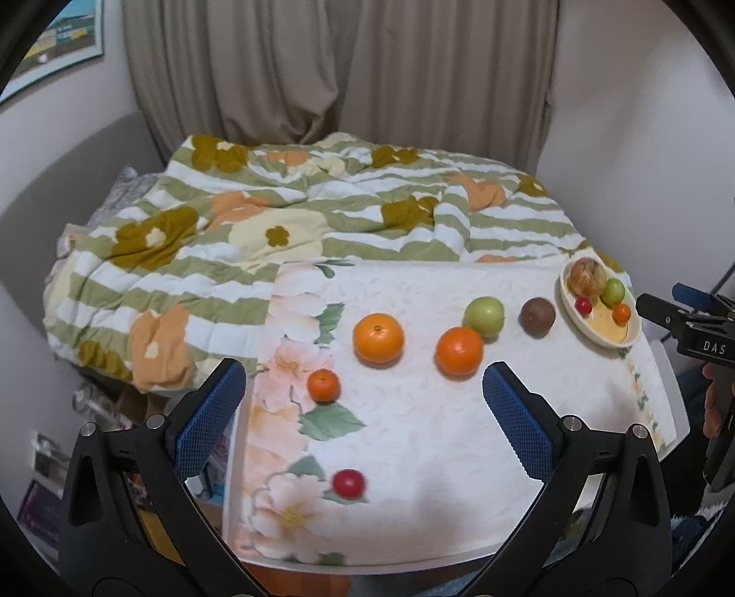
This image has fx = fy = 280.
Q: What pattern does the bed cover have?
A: It has green and white stripes with large flowers.
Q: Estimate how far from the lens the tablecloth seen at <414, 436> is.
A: ~10.4 inches.
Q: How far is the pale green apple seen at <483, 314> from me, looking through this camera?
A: ~12.9 inches.
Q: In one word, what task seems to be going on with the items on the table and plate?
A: Sorting
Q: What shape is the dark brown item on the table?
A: It is round, like a ball.
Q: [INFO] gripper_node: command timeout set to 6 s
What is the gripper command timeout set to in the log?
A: 6 s
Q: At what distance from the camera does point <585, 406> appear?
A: ~10.6 inches.
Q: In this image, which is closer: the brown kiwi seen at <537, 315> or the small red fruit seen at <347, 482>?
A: The small red fruit.
